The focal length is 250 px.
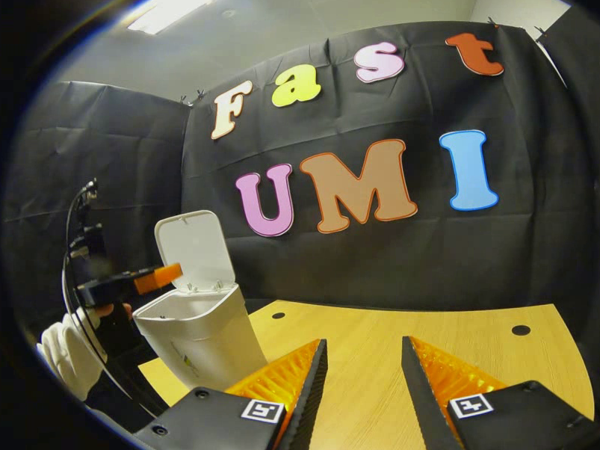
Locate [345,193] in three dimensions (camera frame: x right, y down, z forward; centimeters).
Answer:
(14.8, -12.2, 80.2)

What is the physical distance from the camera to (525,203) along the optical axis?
49.3cm

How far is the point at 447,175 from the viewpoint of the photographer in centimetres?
62.4

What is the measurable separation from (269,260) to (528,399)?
98.1 cm

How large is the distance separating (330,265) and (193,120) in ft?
3.923

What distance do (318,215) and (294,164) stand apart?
24.3 cm

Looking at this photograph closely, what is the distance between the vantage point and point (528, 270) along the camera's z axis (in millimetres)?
492

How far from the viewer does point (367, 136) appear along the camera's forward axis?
74.9cm

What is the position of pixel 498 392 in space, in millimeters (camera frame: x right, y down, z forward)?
(69, 70, 47)

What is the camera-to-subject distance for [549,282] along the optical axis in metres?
0.446

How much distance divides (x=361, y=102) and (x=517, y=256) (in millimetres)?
783

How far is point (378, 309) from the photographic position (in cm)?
76.3

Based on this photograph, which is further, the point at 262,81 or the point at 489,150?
the point at 262,81

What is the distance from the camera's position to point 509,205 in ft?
1.722

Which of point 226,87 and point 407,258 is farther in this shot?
point 226,87

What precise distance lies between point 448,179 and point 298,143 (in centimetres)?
54.9

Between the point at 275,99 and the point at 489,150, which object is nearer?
the point at 489,150

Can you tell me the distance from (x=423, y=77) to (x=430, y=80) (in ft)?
0.089

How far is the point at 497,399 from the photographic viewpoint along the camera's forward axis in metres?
0.043

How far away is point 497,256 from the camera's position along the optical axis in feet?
1.811

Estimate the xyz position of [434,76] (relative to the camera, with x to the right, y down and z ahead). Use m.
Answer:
(0.402, -0.602, 0.610)
